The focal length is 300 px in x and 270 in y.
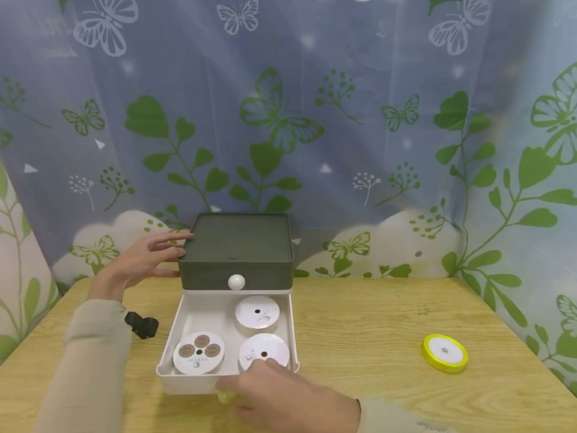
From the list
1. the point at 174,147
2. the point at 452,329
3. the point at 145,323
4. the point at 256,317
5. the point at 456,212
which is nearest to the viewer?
the point at 145,323

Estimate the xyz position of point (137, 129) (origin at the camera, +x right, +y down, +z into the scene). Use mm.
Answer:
(-287, -183, 565)

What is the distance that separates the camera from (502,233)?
2.132 feet

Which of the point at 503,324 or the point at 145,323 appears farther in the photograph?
the point at 503,324

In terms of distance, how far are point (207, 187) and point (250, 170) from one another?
0.103 metres

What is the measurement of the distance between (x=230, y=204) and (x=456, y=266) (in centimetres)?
59.9

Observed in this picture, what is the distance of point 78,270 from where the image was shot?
72.8cm

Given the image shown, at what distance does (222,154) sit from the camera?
60.1 cm

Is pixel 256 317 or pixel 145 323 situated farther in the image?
pixel 256 317

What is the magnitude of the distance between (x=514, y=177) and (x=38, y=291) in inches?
38.54

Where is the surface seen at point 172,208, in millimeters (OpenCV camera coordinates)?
(-257, -19, 658)

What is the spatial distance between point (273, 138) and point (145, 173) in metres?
0.274

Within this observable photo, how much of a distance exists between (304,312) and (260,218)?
25.3 cm

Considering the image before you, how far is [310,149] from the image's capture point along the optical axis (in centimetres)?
61.4

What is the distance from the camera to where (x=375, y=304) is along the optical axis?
27.68 inches

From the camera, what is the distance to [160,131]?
56.9 centimetres

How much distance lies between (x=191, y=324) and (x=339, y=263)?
38.8 cm

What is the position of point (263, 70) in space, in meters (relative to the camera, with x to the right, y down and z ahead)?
(-0.044, -0.284, 0.529)

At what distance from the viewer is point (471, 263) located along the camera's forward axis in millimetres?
758

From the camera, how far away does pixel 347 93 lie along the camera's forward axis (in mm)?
547

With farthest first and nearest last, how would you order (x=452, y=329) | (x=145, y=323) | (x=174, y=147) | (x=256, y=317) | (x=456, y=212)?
(x=456, y=212)
(x=452, y=329)
(x=174, y=147)
(x=256, y=317)
(x=145, y=323)

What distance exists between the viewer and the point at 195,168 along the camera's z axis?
61.4 centimetres

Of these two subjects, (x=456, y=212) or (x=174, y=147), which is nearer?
(x=174, y=147)
